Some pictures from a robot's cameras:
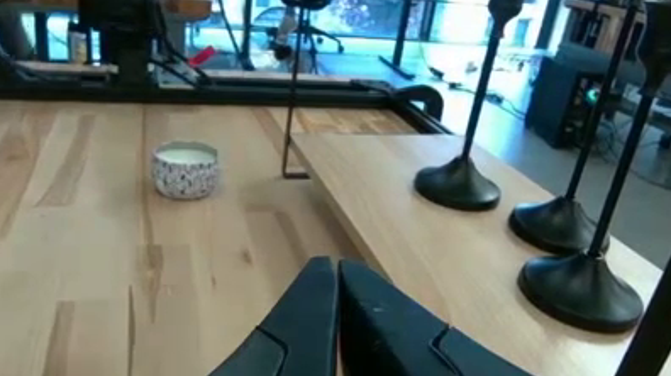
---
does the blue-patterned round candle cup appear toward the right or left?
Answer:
left
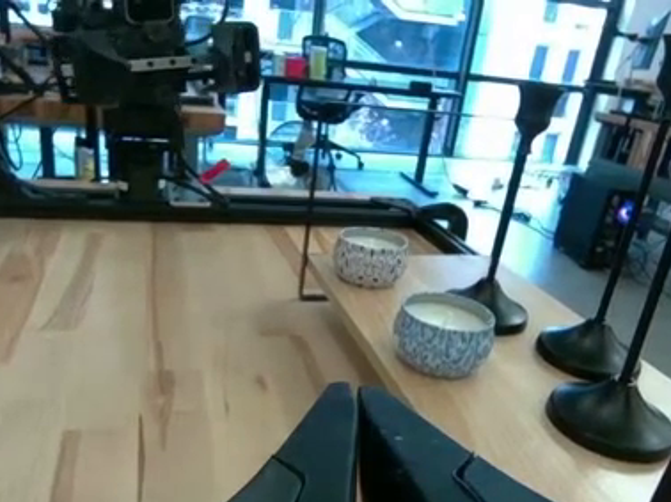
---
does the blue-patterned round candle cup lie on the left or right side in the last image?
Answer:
right
